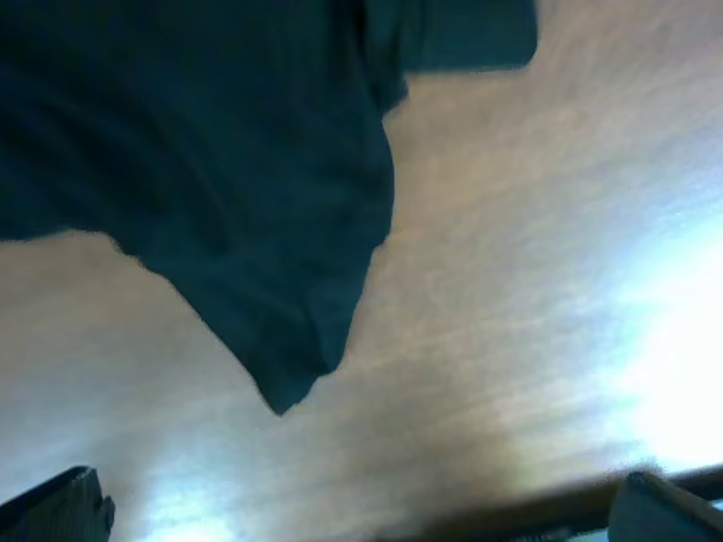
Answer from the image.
Query: In the camera on the hand, the black garment seen at <155, 121> is how much up or down from the gripper center line? In centimeters, please. Answer in a sentence.
Result: Offset is 3.2cm up.
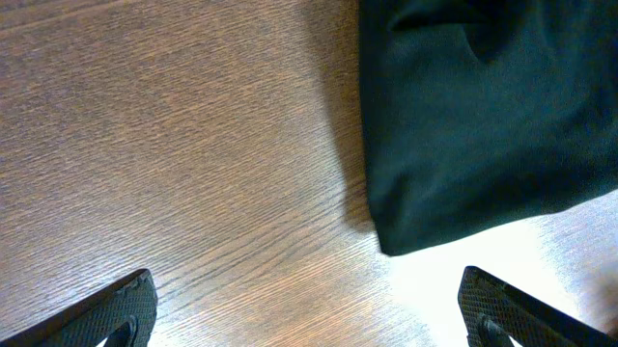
Query: In the camera on the hand, the black garment seen at <490, 71> is how much up or down from the gripper center line? In centimeters, please. Answer in a sentence.
Result: Offset is 4.6cm up.
